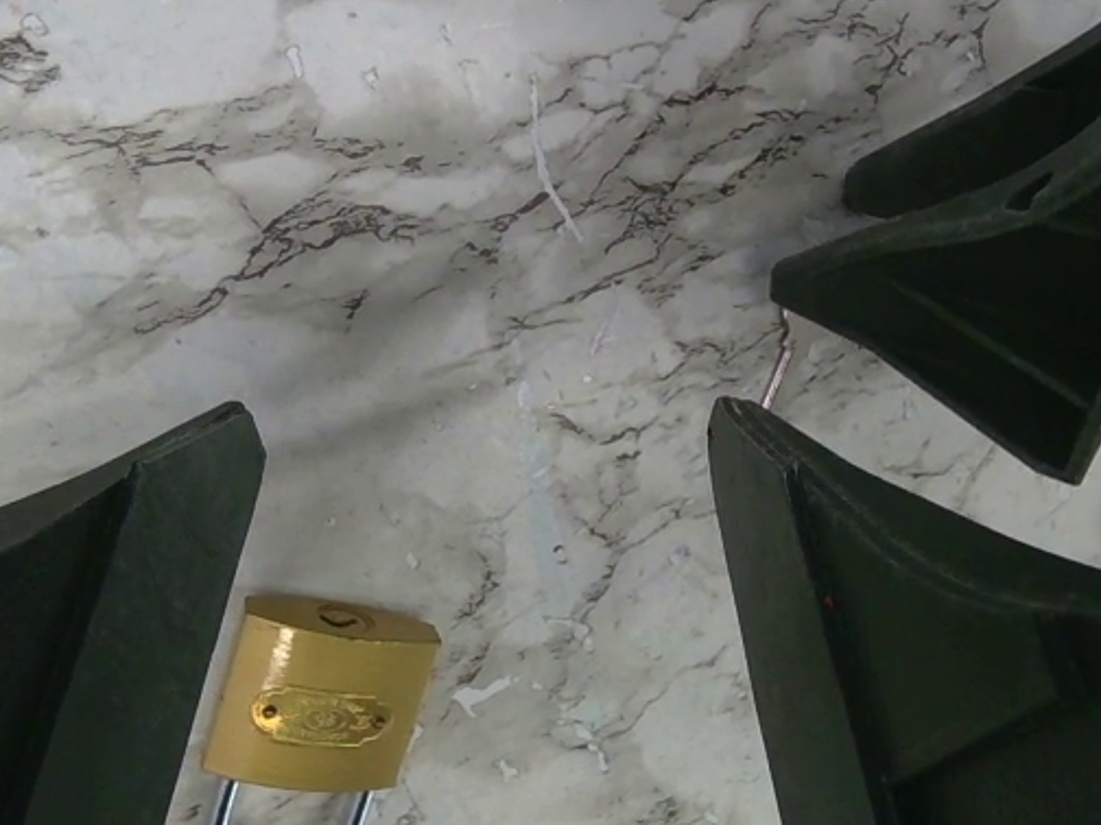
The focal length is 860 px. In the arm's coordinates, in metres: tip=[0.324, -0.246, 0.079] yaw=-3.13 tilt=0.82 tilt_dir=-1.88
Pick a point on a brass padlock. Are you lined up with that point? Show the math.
Brass padlock: pixel (324, 699)
Where the gripper would land, going straight down: (408, 361)
Offset right in the picture ≈ -0.024 m
Offset up in the picture ≈ -0.075 m
Picture right, in the arm's axes = (cos(yaw), sin(yaw)) = (cos(-3.13), sin(-3.13)) = (-1.000, -0.012)
Picture up, in the arm's axes = (-sin(yaw), cos(yaw)) = (0.012, -1.000)
Move = offset right × picture right + offset up × picture up = -0.024 × (-1.000, -0.012) + (-0.075) × (0.012, -1.000) = (0.023, 0.075) m
New position = tip + move = (0.324, -0.246) + (0.023, 0.075) = (0.347, -0.171) m
Distance to move = √(0.023² + 0.075²) = 0.078 m
Lined up (within 0.02 m)? 0.078 ≥ 0.02, so no
